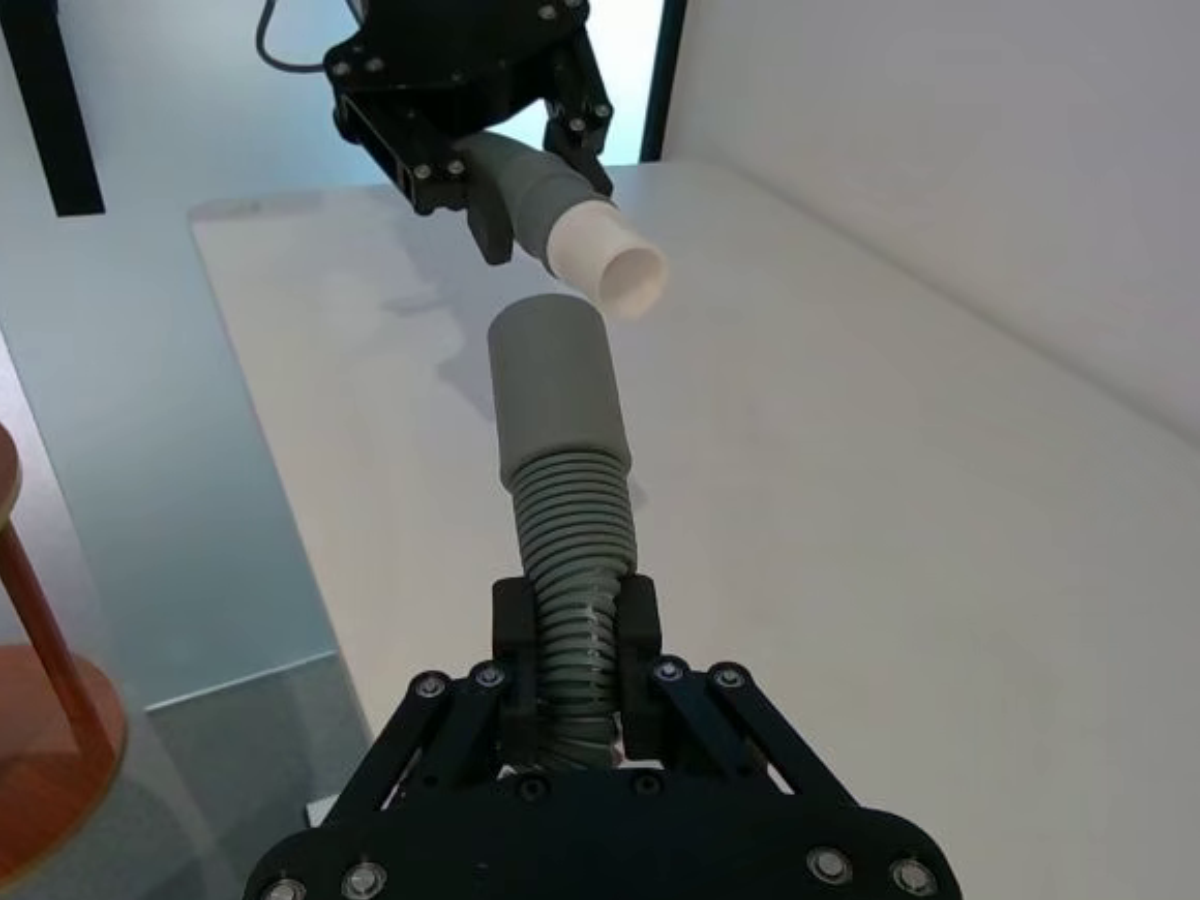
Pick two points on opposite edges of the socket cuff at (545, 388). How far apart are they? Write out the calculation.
Real size ≈ 2.8 cm
Opposite edges: (495, 397), (614, 376)
Size in pixels = √((614 - 495)² + (397 - 376)²) = 121 px
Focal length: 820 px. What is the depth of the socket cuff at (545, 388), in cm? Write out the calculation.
Distance from the camera = focal length · real size / size in pixels = 820 · 2.8 / 121 = 19.0 cm
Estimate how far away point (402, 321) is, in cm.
54.3
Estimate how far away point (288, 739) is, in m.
1.229
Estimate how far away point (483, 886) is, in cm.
10.4
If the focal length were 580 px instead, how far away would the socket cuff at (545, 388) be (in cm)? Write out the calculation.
Distance from the camera = focal length · real size / size in pixels = 580 · 2.8 / 121 = 13.4 cm
